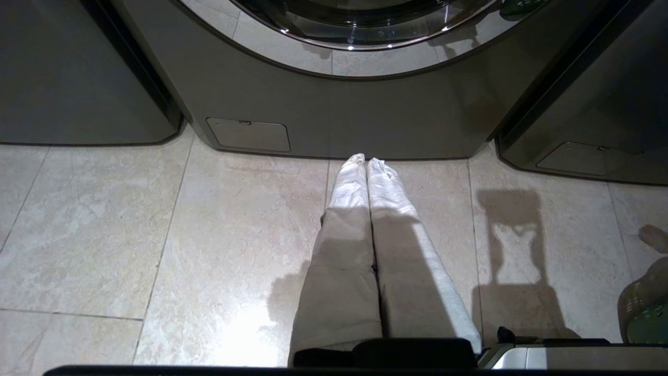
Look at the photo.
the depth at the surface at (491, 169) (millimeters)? around 820 millimeters
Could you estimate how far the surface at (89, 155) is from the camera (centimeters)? around 80.5 centimeters
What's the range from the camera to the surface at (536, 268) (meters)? around 0.728 meters
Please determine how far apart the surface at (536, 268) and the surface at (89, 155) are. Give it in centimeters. around 104.3 centimeters
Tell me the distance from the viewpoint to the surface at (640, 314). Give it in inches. around 26.5 inches
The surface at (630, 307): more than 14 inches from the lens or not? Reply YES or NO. YES
